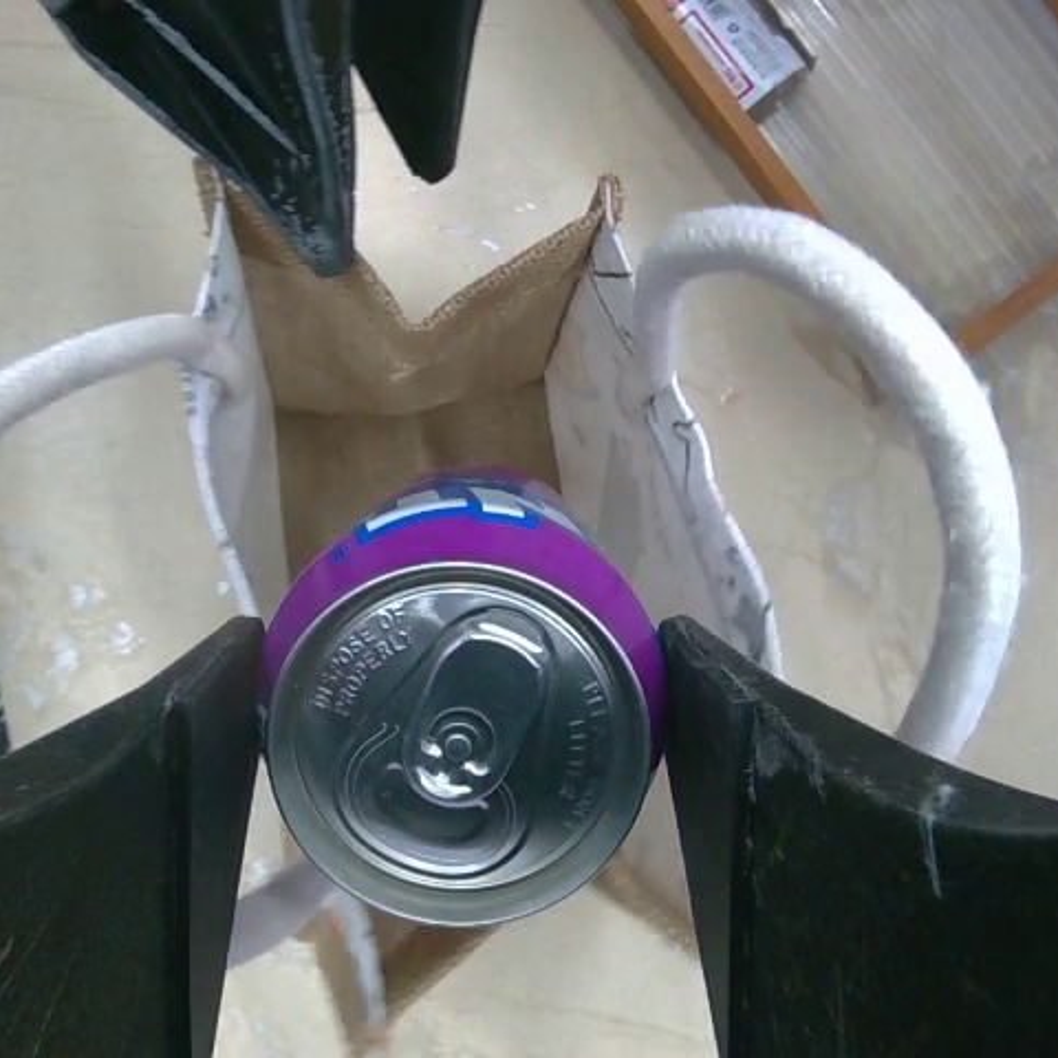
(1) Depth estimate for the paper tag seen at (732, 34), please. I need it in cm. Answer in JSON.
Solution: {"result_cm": 36.7}
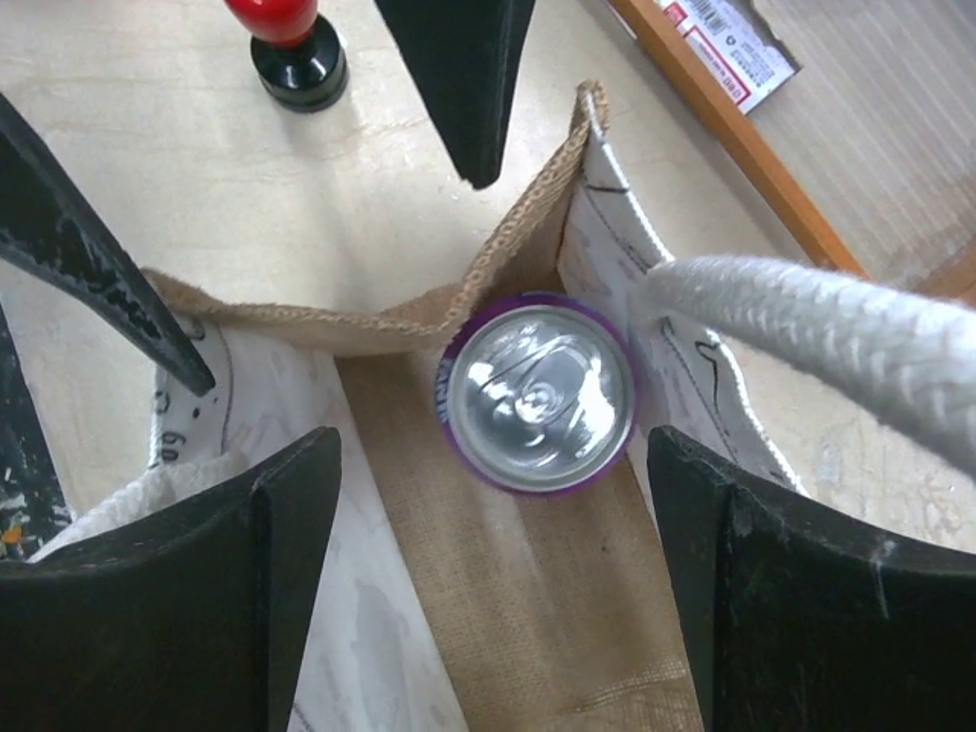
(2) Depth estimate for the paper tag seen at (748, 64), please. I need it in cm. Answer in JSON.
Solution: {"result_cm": 28.5}
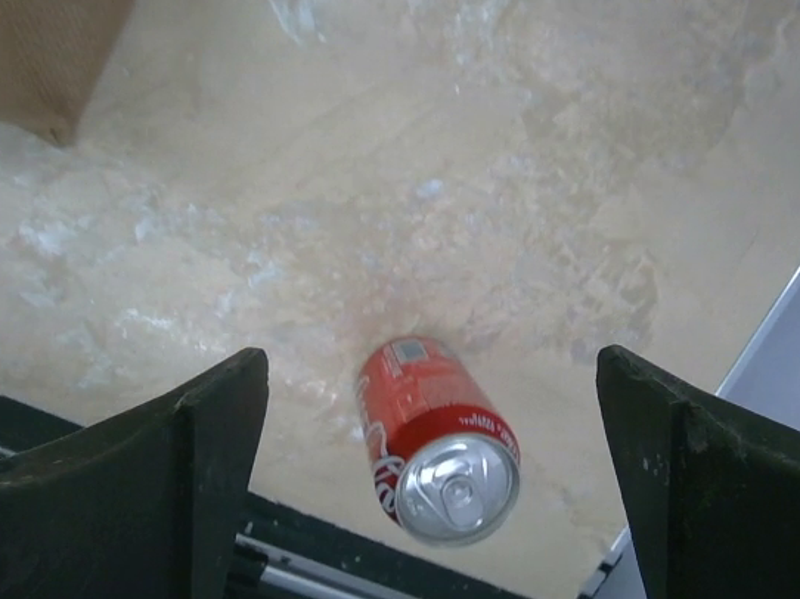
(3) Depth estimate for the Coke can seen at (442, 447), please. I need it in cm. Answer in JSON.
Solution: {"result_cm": 23.5}
